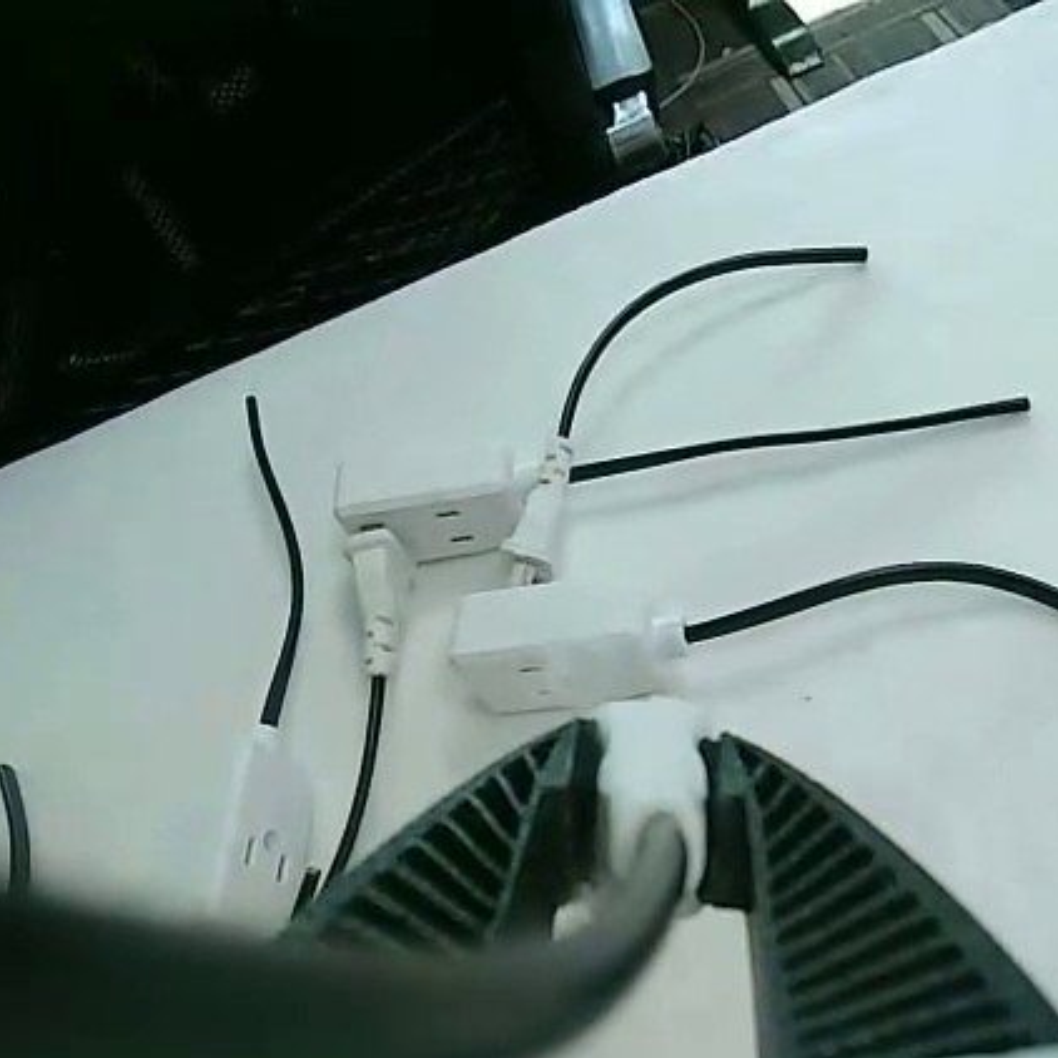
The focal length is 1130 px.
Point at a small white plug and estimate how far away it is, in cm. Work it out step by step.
Pixel: (384, 570)
Edges: (373, 529), (396, 662)
Apparent size = √((396 - 373)² + (662 - 529)²) = 135 px
True size ≈ 3.8 cm
Depth = focal length · true size / apparent size = 1130 · 3.8 / 135 = 31.8 cm
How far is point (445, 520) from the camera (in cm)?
30.7
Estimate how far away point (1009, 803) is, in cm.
24.4
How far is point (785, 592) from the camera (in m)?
0.287
